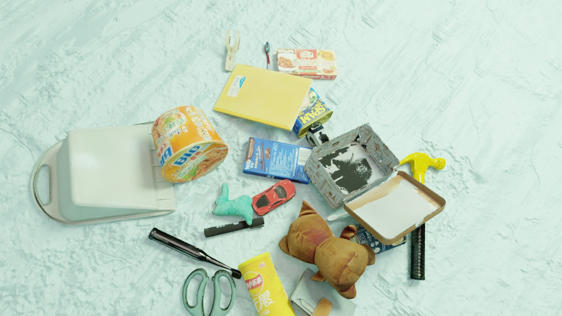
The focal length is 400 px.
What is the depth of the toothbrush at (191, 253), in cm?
84.9
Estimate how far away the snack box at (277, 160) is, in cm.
93.7
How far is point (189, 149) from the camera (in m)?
0.81
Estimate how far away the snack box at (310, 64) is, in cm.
103.2
